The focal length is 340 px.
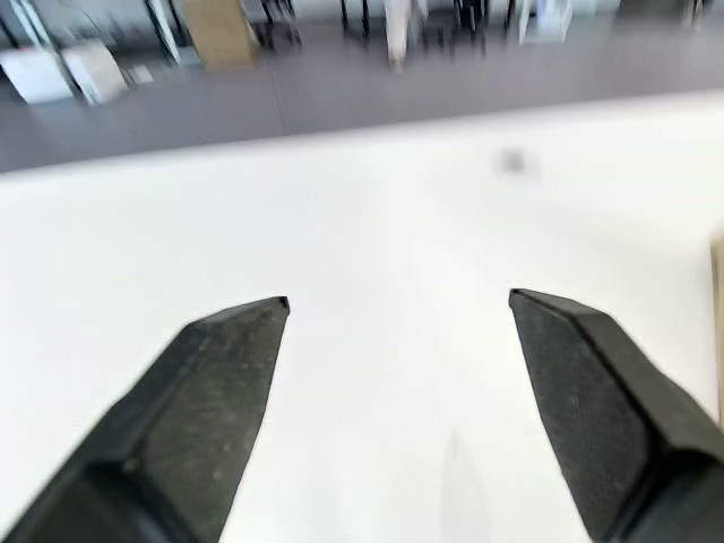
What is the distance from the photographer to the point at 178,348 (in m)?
0.063

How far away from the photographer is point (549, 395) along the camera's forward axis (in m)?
0.078

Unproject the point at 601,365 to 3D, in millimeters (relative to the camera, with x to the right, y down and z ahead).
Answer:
(39, 13, 60)

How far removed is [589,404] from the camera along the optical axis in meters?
0.063

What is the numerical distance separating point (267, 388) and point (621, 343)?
0.078 m

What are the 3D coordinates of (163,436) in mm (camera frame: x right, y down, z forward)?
(-33, 22, 53)

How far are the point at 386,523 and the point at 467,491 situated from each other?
0.160 ft

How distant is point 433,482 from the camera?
19.7cm

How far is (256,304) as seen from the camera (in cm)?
8.6

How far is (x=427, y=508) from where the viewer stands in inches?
7.43

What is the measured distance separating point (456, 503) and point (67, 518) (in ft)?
0.638

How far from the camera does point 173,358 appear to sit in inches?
2.41

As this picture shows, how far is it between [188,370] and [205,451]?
16 mm

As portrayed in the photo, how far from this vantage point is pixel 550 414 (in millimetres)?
77

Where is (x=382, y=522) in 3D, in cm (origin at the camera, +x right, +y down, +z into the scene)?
(0.4, 12.5, 18.5)

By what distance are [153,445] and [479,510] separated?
0.194 meters

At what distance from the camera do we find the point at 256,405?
0.081 meters

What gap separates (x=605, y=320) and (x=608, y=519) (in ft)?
0.115
